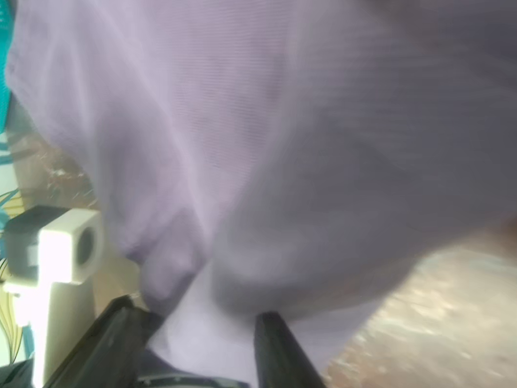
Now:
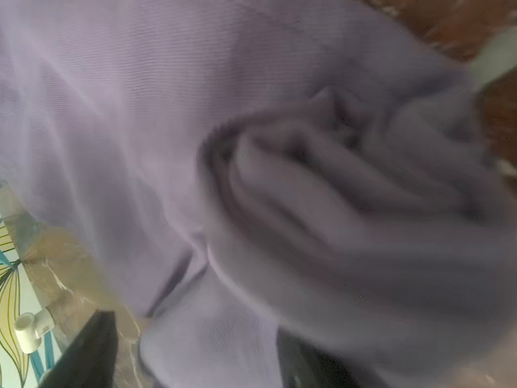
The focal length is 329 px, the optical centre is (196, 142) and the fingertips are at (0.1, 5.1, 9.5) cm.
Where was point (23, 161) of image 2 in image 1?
[43, 87]
